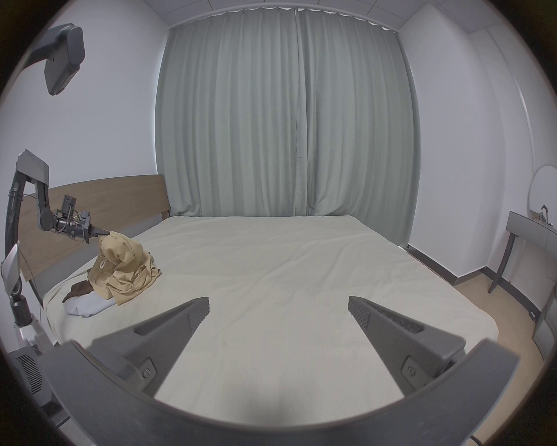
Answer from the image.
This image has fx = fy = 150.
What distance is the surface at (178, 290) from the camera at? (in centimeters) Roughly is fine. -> 47 cm
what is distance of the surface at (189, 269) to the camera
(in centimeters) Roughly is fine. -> 60 cm
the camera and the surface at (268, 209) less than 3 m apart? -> Yes
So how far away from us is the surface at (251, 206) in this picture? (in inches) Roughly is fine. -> 59 in
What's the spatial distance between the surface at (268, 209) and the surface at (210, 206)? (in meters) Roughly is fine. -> 0.63 m
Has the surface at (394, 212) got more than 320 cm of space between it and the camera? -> No
